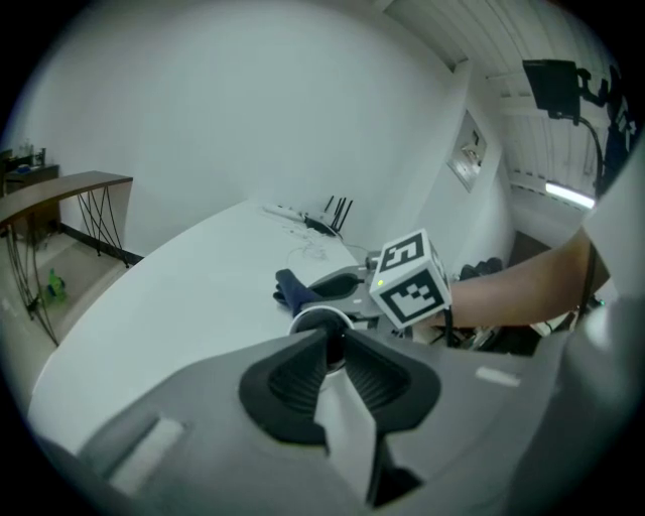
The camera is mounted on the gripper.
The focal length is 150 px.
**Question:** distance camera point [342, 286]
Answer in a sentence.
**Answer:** The depth of point [342, 286] is 24.0 centimeters.

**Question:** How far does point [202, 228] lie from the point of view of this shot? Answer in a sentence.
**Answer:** Judging by eye, point [202, 228] is 37.0 centimeters from the camera.

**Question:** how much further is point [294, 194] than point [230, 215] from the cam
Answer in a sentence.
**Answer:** From the camera, point [294, 194] is more distant than point [230, 215] by 37.4 centimeters.

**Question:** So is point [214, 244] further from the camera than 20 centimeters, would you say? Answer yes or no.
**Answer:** yes

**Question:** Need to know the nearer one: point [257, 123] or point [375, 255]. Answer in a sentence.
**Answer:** Of the two, point [257, 123] and point [375, 255], the one nearest the camera is point [375, 255].

